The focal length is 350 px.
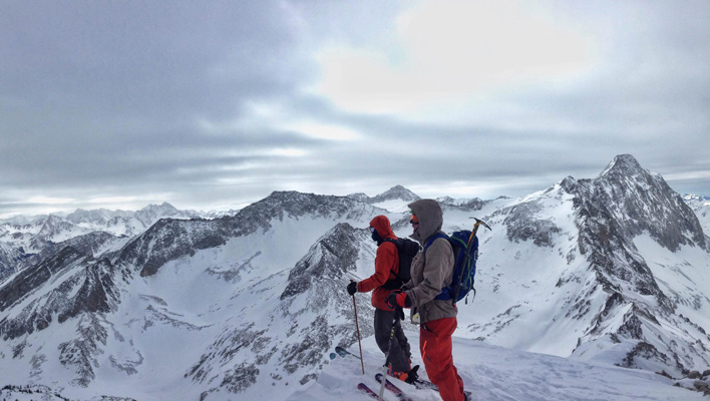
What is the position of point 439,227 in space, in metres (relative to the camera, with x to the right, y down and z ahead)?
(1.98, 0.62, 8.10)

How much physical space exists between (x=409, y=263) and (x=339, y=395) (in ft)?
12.7

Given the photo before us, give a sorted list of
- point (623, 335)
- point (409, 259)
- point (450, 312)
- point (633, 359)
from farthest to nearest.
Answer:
point (623, 335) > point (633, 359) > point (409, 259) > point (450, 312)

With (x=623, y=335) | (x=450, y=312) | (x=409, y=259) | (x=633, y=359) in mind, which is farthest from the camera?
(x=623, y=335)

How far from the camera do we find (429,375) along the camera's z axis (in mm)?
7910

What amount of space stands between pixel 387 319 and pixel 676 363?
56.3 m

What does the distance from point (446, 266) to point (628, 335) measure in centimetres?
8033

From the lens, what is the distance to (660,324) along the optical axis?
260ft

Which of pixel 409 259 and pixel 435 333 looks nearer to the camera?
pixel 435 333

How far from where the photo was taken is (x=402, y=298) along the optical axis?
7898 millimetres

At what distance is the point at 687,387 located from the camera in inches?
410

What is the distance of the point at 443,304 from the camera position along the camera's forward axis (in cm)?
775

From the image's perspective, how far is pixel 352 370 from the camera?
408 inches

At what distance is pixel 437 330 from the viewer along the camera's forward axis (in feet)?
25.9

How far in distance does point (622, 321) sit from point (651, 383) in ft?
263

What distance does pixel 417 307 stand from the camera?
304 inches

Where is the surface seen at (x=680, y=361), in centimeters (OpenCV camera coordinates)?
(5471, 2706, 5816)

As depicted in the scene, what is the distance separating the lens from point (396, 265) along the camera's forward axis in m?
9.58

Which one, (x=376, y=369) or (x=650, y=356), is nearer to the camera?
(x=376, y=369)

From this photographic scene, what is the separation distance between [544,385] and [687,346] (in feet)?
287

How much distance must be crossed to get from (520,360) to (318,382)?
8.58 meters

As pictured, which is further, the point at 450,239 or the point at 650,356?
the point at 650,356

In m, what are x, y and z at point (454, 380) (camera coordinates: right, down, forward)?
(2.28, 4.12, 7.91)
